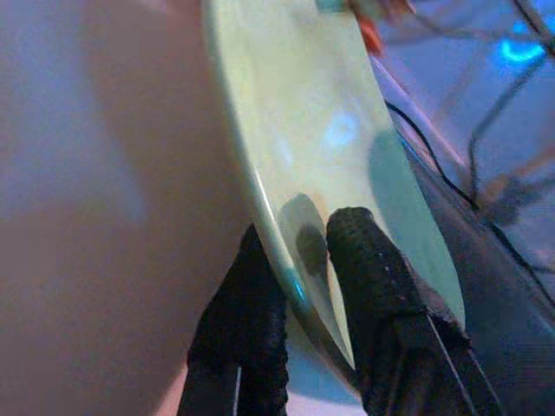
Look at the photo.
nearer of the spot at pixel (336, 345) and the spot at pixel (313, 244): spot at pixel (336, 345)
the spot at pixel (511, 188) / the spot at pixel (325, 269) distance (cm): 45.9
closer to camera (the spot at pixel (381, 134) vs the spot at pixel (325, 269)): spot at pixel (325, 269)
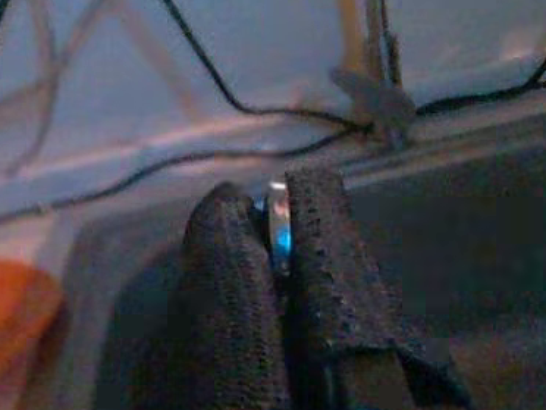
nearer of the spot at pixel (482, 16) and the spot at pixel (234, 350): spot at pixel (234, 350)
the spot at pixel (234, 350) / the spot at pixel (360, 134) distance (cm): 46.4
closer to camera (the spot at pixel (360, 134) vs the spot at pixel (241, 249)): spot at pixel (241, 249)
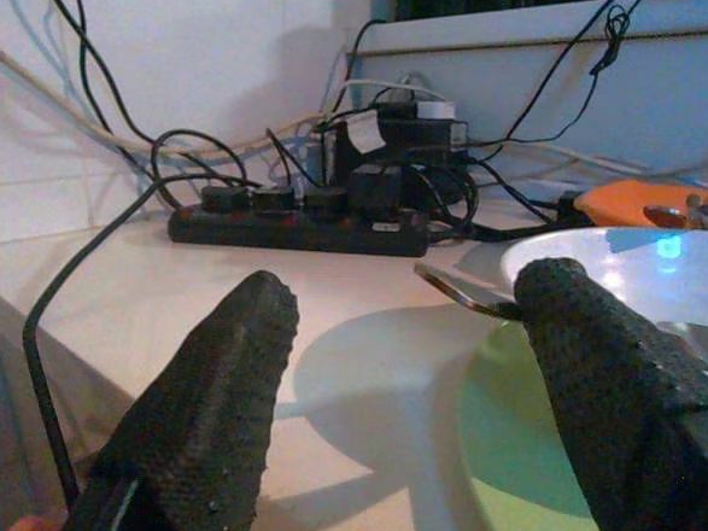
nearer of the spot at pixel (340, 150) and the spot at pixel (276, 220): spot at pixel (276, 220)
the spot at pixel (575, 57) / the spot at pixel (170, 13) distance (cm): 45.5
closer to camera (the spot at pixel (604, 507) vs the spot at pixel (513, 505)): spot at pixel (604, 507)
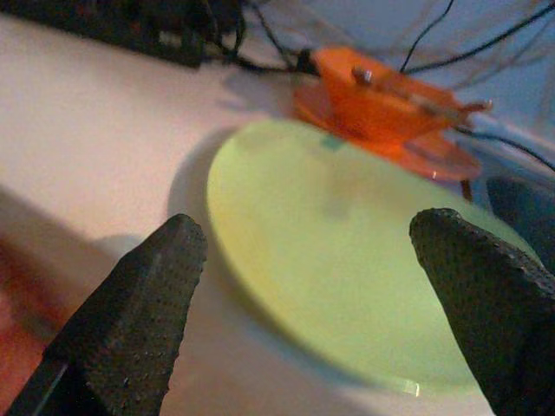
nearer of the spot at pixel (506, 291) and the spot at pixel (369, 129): spot at pixel (506, 291)
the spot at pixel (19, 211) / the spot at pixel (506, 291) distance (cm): 20.7
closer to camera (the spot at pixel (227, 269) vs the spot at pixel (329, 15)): spot at pixel (227, 269)
